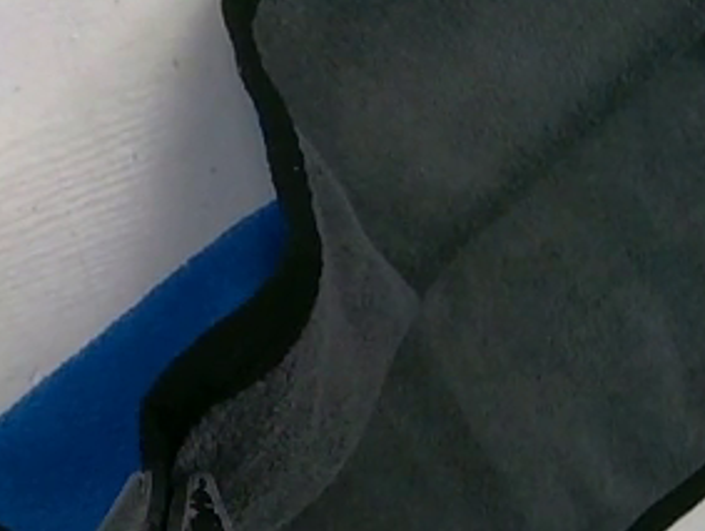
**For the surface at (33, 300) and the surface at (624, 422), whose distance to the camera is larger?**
the surface at (624, 422)

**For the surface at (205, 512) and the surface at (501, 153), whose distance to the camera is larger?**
the surface at (501, 153)

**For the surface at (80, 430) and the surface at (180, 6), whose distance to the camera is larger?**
the surface at (180, 6)

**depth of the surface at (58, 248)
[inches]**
9.9 inches

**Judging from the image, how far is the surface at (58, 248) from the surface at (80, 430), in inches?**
2.1 inches

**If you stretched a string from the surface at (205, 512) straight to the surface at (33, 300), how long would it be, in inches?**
5.7 inches

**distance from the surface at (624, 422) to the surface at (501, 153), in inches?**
3.6 inches

